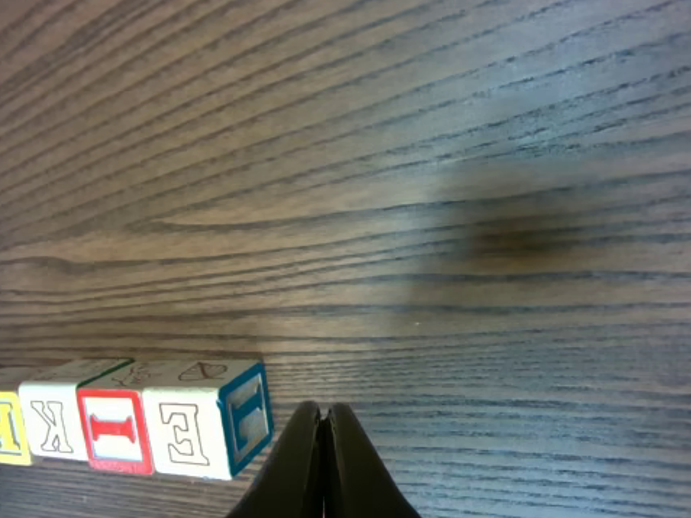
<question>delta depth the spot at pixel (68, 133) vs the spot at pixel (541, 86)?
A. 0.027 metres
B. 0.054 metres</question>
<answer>B</answer>
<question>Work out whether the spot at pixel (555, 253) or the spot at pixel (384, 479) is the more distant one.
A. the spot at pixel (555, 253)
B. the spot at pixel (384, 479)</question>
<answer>A</answer>
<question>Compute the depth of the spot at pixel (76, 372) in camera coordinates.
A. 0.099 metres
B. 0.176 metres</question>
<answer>B</answer>
